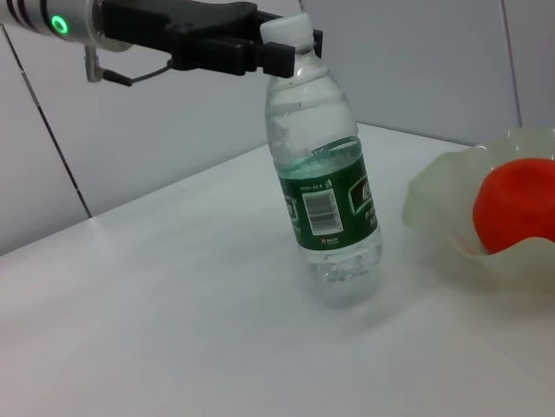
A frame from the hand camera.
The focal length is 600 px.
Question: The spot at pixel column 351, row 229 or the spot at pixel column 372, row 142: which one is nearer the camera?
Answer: spot at pixel column 351, row 229

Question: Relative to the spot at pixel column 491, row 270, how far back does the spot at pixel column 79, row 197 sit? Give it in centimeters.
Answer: 42.3

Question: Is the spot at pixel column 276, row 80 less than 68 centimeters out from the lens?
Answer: Yes.

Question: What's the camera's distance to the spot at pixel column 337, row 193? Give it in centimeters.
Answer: 40.8

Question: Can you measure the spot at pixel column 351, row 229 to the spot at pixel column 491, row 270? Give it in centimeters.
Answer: 10.1

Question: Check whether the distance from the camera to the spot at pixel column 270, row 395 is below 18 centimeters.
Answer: No.

